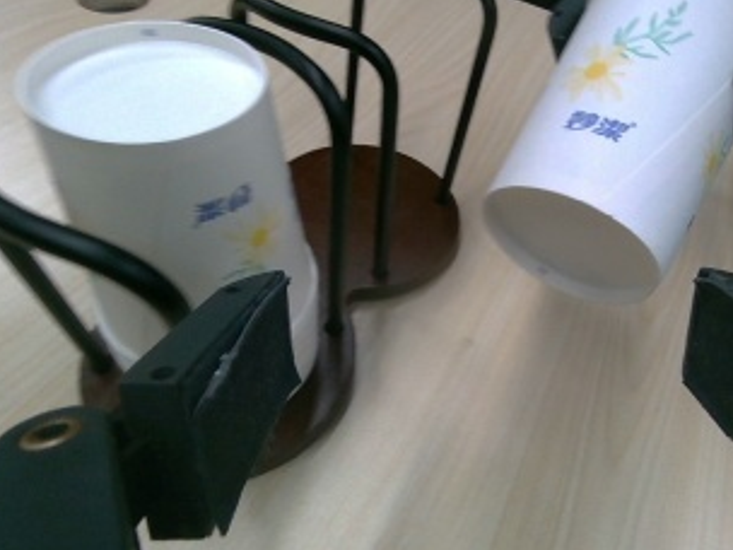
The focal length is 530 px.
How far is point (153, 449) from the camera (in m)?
0.065
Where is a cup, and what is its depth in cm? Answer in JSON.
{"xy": [620, 148], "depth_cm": 12.7}
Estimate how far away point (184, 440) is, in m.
0.064
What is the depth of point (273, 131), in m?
0.138
